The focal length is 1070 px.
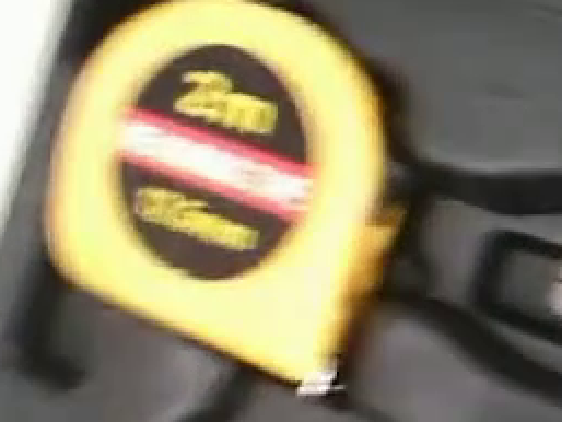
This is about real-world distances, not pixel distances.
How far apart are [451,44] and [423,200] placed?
0.026 metres

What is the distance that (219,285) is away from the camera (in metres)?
0.179

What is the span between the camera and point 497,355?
0.166 metres

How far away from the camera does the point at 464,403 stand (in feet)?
0.540

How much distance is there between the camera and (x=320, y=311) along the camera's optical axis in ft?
0.559

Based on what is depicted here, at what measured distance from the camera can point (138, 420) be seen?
0.620 feet

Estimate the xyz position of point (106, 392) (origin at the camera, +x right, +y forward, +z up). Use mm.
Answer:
(-32, 192, -33)

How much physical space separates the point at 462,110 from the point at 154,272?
0.190 feet

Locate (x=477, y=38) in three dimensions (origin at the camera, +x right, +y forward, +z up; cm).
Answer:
(3.0, 16.9, 2.6)

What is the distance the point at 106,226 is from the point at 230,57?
3.7 cm

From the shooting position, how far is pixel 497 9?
0.168 metres

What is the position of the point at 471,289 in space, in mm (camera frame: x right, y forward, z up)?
(31, 174, -13)

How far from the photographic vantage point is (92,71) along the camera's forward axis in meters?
0.196

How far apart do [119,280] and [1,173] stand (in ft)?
0.223

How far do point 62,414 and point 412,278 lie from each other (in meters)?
0.069

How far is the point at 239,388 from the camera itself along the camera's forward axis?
18.4cm

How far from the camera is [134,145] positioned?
0.189m
